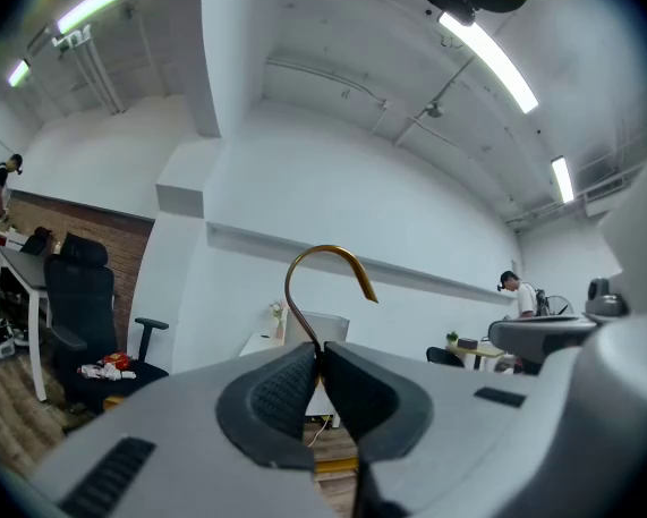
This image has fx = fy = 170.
farther object (the surface at [322, 299] | the surface at [431, 315]): surface at [431, 315]
dist the surface at [237, 107] to the surface at [292, 135] (metres): 0.6
distance from camera to the surface at [389, 261] (metres): 1.4
the surface at [237, 107] observed depth (metres): 1.1
